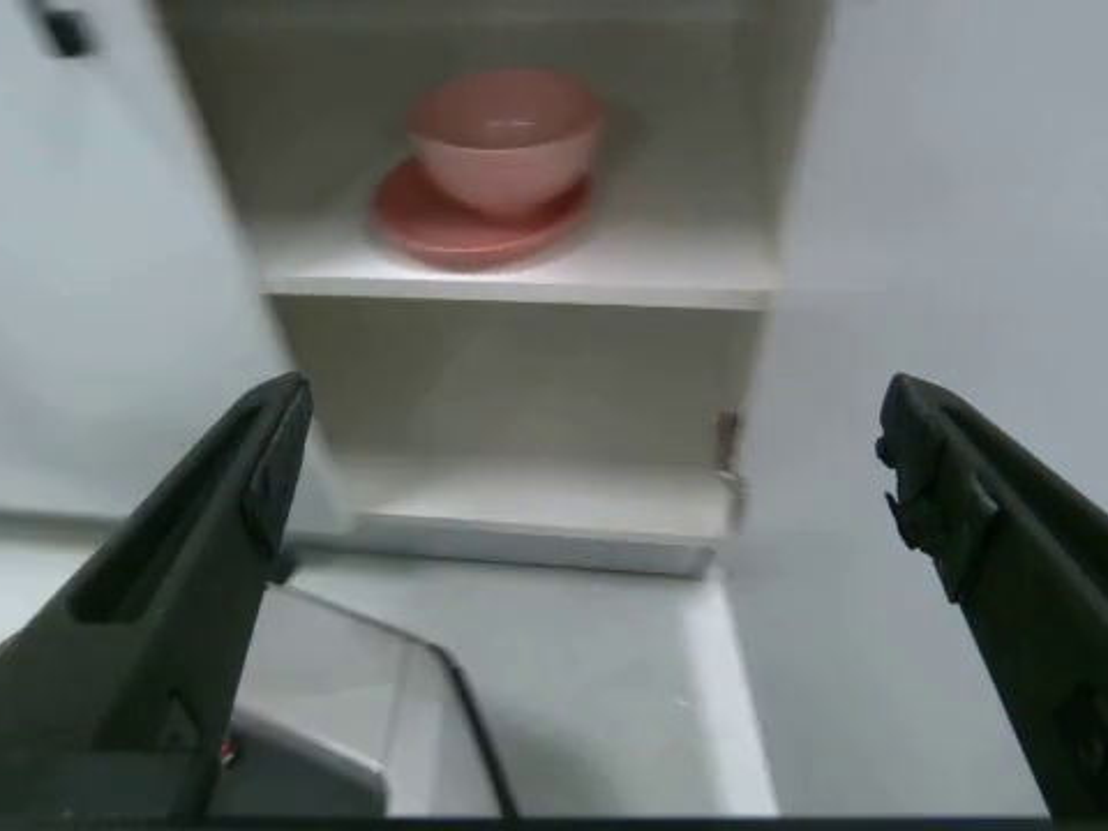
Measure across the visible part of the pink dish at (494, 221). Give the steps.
Physical span ≈ 14.7 cm
Edges: (376, 207), (568, 231)
Span in pixels = √((568 - 376)² + (231 - 207)²) = 193 px
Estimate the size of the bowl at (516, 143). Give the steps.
Physical span ≈ 12.4 cm
Edges: (414, 143), (596, 143)
Span in pixels = 596 - 414 = 182 px
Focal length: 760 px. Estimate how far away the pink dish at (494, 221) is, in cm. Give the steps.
Distance from the camera = focal length × physical span / span in pixels = 760 × 14.7 / 193 = 57.9 cm
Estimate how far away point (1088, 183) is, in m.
0.215
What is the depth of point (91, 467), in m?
0.711
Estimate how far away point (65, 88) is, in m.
0.425
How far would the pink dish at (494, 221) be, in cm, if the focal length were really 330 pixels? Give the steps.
Distance from the camera = focal length × physical span / span in pixels = 330 × 14.7 / 193 = 25.1 cm
